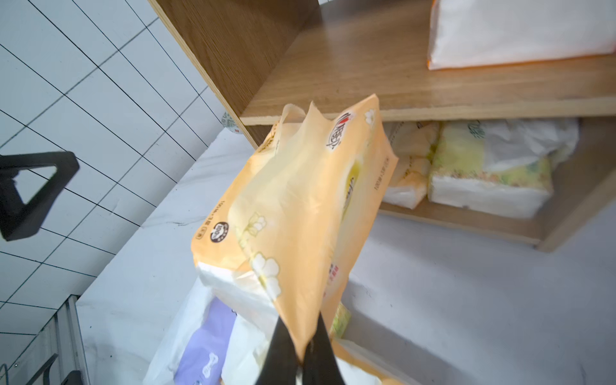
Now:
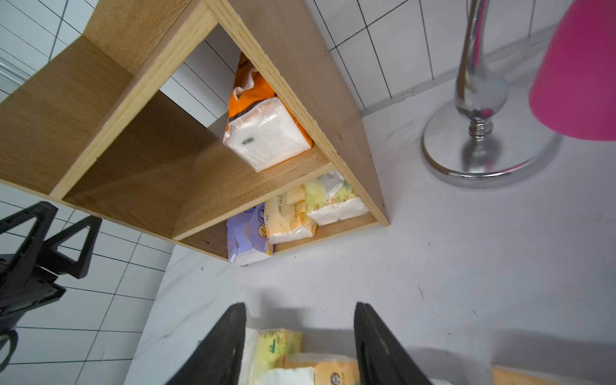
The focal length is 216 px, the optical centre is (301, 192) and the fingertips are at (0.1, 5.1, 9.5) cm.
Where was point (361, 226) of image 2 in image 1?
[499, 231]
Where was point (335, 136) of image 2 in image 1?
out of view
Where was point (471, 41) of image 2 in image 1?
out of view
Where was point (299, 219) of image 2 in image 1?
[412, 178]
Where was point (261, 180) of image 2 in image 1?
[421, 85]
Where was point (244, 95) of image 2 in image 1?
out of view
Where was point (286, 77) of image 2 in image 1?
out of view
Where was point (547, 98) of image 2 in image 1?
out of view
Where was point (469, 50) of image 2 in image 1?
out of view
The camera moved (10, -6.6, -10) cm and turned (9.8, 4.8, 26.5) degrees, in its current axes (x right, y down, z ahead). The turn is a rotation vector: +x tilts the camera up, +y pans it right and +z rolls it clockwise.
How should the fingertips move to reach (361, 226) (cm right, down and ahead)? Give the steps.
Match in image 1: (499, 231)
Lens distortion: small
Without the rotation = (499, 231) rotated by (-9.8, -4.8, -26.5) degrees = (475, 180)
Disparity in x = 475 - 361 = 114 px
Pixels from centre = 475 - 301 = 174 px
Depth = (focal length * move right - pixels from centre * move ahead) / disparity = (216 * 10 - 174 * (-10)) / 114 = (2160 - (-1740)) / 114 = 3900 / 114 = 34.2 cm
Right of the camera: about 9.4 cm
Down from the camera: about 5.0 cm
Offset = (right, down, depth) - fingertips = (9.4, 5.0, 34.2) - (0.1, 5.1, 9.5) = (9.3, -0.1, 24.7) cm
If I closed now, would that point be between the fingertips? no
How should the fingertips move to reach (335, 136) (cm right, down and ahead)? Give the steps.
Match in image 1: out of view, so can't triangulate
Depth: about 22.4 cm
Right of the camera: about 3.6 cm
Down from the camera: about -5.4 cm
Offset = (right, down, depth) - fingertips = (3.6, -5.4, 22.4) - (0.1, 5.1, 9.5) = (3.5, -10.5, 12.9) cm
If I closed now, would that point be between the fingertips? no
